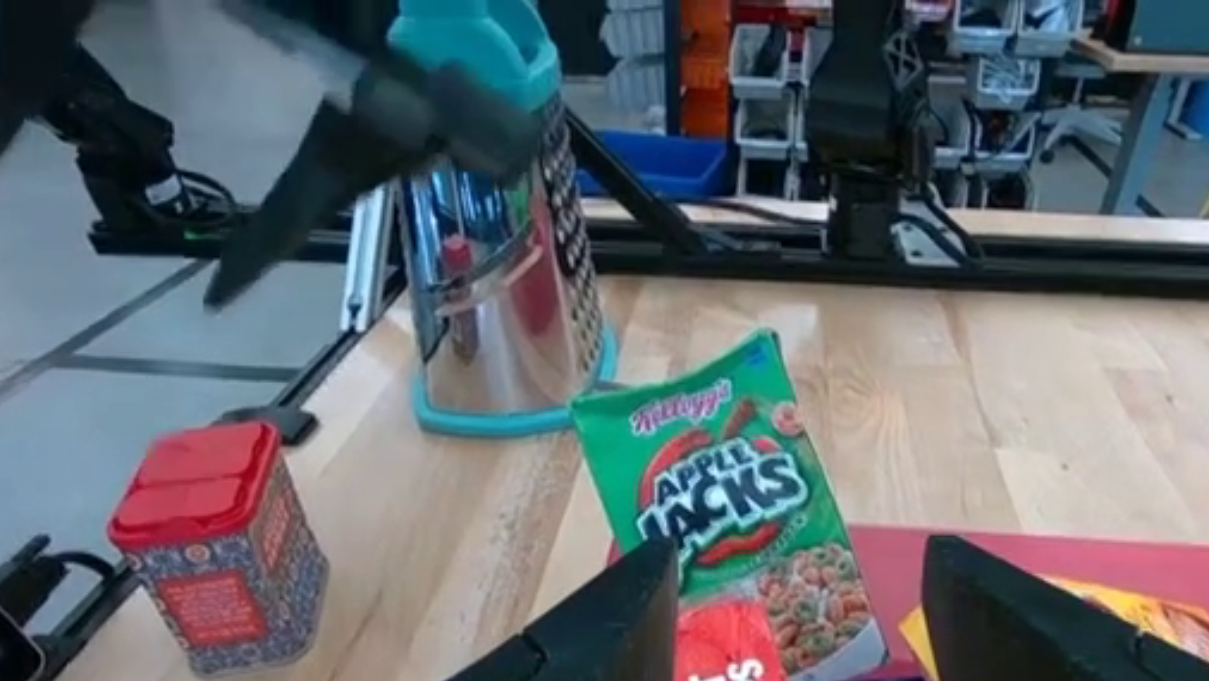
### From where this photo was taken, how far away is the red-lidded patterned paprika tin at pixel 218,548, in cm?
27.9

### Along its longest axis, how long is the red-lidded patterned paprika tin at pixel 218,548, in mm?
102

